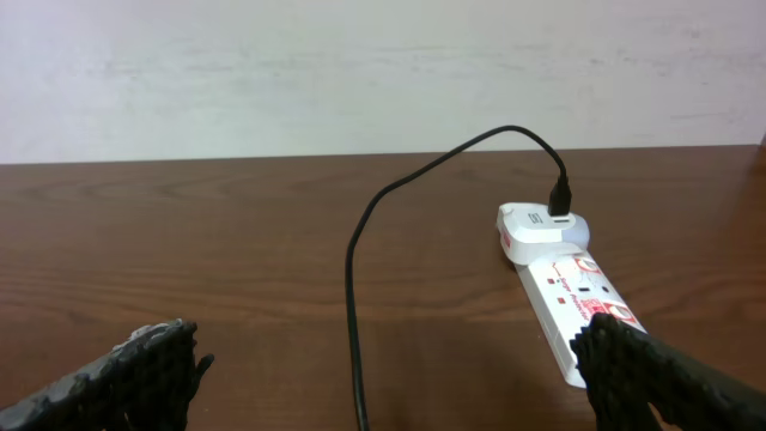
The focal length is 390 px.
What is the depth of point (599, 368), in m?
0.085
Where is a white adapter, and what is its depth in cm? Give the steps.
Pixel: (543, 240)
Edge pixels: (532, 301), (599, 269)
Apparent size = sqrt((599 - 532)^2 + (301 - 269)^2) = 74 px
Real size ≈ 6.5 cm
Distance = focal length * real size / apparent size = 390 * 6.5 / 74 = 34.3 cm
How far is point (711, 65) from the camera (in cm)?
53.1
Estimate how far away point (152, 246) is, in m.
0.429
